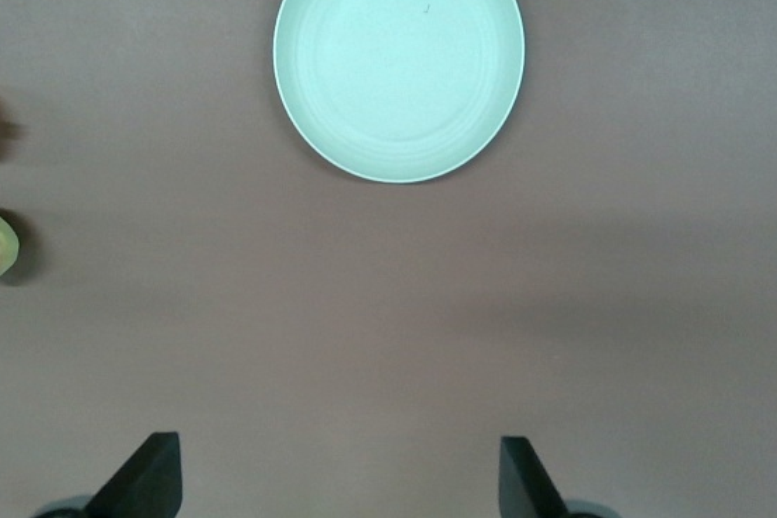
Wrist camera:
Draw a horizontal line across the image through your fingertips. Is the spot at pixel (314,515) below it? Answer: Yes.
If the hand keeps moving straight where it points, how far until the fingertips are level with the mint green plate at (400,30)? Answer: 36.3 cm.
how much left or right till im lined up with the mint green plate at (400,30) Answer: 3.2 cm to the right.
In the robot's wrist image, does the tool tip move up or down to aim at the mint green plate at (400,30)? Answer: Up.
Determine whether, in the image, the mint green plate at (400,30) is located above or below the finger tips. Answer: Above.
